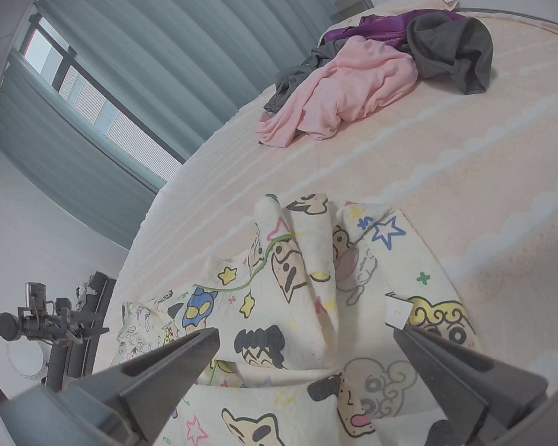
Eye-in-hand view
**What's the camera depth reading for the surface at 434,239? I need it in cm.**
approx. 9.9 centimeters

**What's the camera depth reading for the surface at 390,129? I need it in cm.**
approx. 18.0 centimeters

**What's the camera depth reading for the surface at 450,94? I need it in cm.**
approx. 14.9 centimeters

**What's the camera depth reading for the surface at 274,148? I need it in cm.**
approx. 33.9 centimeters

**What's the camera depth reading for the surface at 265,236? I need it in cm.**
approx. 13.9 centimeters

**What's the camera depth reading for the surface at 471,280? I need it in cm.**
approx. 7.2 centimeters

